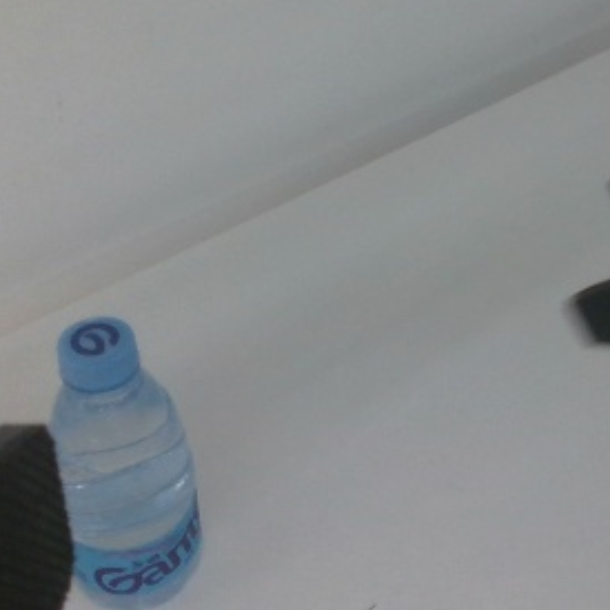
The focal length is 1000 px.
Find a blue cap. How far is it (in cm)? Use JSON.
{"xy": [98, 358], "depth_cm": 41.1}
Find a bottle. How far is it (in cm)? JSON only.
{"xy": [118, 433], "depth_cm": 43.0}
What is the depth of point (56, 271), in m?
0.707
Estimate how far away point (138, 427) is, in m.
0.436
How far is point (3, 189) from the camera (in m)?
0.646
